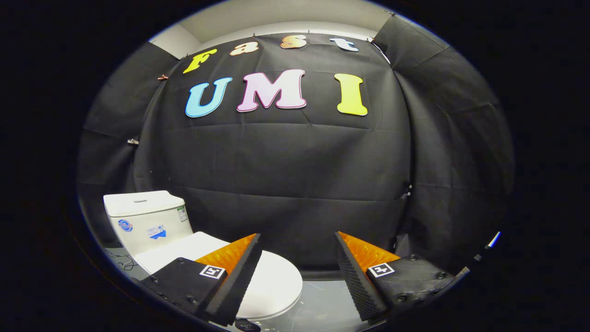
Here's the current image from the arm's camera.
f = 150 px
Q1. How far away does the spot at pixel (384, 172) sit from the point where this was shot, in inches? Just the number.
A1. 26

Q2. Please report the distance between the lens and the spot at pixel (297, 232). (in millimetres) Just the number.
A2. 660

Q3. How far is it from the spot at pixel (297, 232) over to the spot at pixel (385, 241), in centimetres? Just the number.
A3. 49

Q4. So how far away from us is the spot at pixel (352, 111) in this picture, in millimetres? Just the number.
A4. 655

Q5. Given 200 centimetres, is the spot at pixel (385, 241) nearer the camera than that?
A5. Yes

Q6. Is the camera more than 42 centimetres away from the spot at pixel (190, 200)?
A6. Yes

